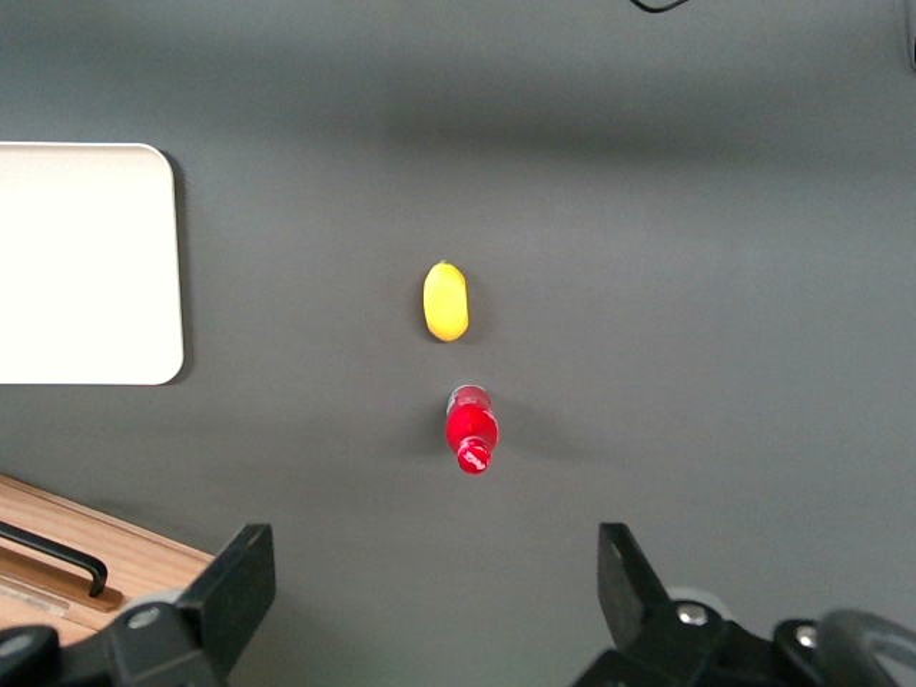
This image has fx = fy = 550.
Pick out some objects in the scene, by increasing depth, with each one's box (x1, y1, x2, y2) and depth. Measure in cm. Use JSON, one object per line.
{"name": "red bottle", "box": [445, 385, 498, 475], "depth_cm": 49.7}
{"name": "wooden box", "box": [0, 477, 212, 645], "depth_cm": 51.7}
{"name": "yellow lemon", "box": [424, 262, 469, 342], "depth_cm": 58.0}
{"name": "white tray", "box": [0, 143, 183, 385], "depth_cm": 61.9}

